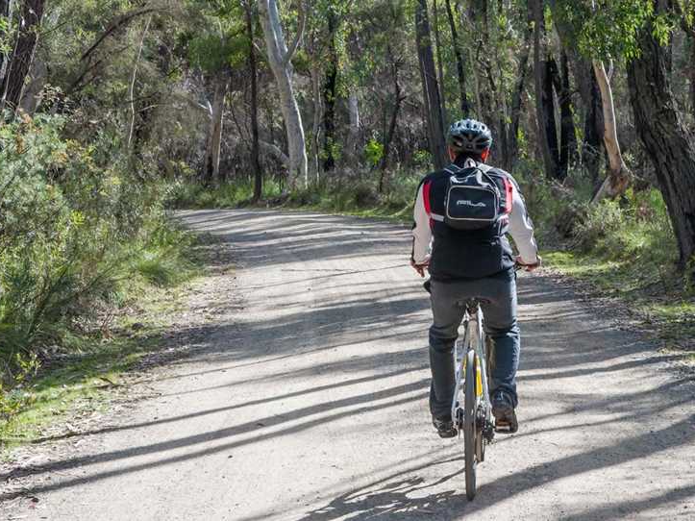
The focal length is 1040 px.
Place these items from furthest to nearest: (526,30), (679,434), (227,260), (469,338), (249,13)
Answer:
(249,13), (526,30), (227,260), (679,434), (469,338)

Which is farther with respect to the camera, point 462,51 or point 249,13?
point 249,13

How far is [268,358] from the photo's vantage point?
1018 centimetres

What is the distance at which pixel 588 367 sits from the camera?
917 centimetres

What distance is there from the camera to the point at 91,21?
96.0 ft

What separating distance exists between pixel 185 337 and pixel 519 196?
6519 millimetres

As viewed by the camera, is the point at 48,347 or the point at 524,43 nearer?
the point at 48,347

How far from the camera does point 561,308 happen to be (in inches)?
493

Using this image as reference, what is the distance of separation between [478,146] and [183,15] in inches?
1062

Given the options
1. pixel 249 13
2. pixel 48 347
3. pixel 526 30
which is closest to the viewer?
pixel 48 347

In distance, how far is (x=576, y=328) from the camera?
439 inches

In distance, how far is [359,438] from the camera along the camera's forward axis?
23.1ft

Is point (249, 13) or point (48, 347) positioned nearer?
point (48, 347)

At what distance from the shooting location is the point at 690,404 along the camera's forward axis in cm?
781

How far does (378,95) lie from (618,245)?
3358 centimetres

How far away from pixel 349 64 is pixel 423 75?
44.2 feet

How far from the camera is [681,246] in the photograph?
13790 millimetres

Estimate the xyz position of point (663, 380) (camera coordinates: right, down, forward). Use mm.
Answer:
(2646, 1001, 8662)

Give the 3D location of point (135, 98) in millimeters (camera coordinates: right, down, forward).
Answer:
(-7915, -6037, 39088)

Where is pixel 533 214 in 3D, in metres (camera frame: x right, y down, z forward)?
(3.99, -0.98, 22.33)

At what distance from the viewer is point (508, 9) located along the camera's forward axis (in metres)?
33.8

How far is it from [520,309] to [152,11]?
21379 millimetres

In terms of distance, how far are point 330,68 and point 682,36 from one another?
14536mm
